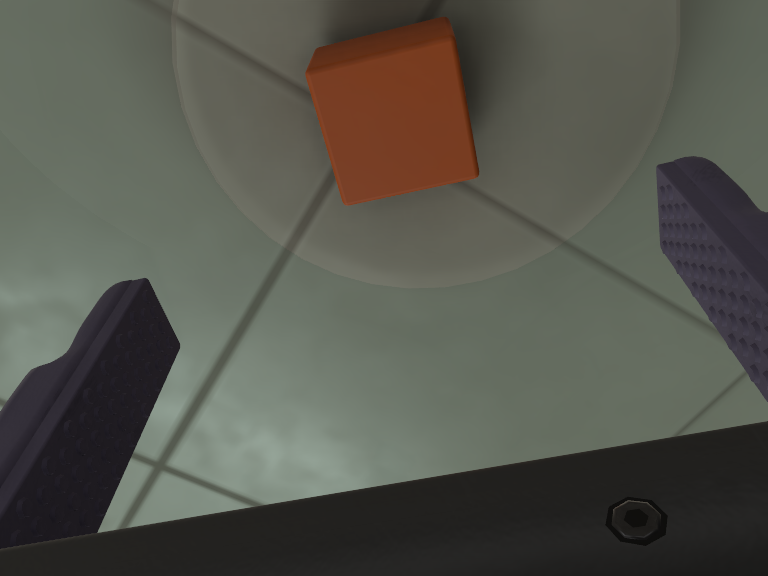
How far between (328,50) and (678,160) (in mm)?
143

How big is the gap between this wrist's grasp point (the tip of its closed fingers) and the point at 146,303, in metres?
0.056

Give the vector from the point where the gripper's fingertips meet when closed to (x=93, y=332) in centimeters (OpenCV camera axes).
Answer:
(-6.1, 1.5, -1.5)

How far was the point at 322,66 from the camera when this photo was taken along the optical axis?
225 mm

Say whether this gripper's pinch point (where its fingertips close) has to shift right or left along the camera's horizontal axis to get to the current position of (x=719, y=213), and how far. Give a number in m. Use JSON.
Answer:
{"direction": "right", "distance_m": 0.054}

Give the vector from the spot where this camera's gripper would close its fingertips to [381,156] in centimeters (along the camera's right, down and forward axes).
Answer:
(-0.4, -4.0, 8.7)

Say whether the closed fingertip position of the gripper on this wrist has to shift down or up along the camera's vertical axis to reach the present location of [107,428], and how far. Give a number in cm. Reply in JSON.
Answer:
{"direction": "down", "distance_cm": 3.1}

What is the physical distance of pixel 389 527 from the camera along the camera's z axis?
0.062m

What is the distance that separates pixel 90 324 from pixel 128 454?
0.091 feet

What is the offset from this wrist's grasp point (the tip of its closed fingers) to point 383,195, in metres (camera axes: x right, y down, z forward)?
(-0.003, -0.027, 0.094)

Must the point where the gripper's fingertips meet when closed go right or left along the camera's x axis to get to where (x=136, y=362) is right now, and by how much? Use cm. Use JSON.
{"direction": "left", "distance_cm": 5.4}

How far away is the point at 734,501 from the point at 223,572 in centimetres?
4.4

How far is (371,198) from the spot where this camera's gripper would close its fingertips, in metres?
0.099

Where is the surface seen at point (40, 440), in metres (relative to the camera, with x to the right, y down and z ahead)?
(-0.055, 0.024, 0.111)

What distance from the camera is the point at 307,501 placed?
6.8 centimetres

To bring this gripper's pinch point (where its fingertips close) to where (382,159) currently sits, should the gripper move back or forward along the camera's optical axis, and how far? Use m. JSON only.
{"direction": "forward", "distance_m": 0.087}

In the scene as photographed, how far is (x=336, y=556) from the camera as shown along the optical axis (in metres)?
0.061

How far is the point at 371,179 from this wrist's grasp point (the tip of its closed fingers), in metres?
0.097

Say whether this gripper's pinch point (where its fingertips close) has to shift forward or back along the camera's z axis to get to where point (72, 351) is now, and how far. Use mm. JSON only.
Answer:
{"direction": "back", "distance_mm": 20}

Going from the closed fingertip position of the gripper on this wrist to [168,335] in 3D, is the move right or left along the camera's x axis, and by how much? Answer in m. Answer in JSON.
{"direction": "left", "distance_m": 0.053}
